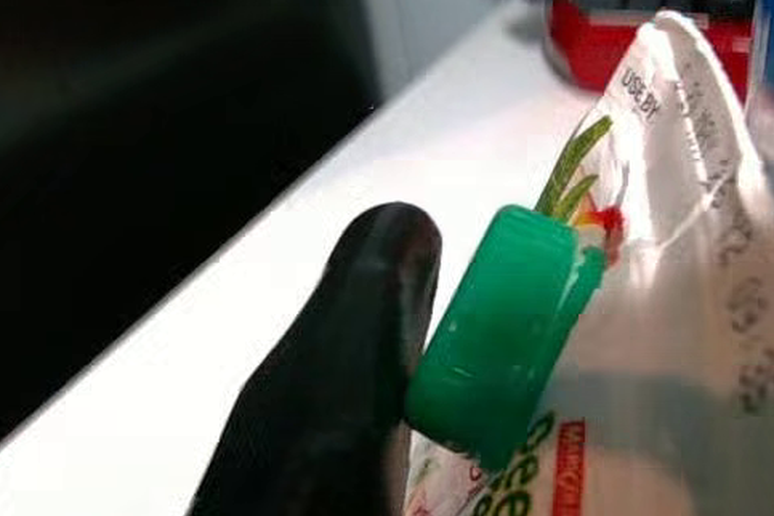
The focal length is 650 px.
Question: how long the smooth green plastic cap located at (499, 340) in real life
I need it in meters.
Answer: 0.032 m

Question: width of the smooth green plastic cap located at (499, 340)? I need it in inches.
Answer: 0.6 in

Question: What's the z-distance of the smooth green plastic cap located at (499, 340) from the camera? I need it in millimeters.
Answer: 78 mm

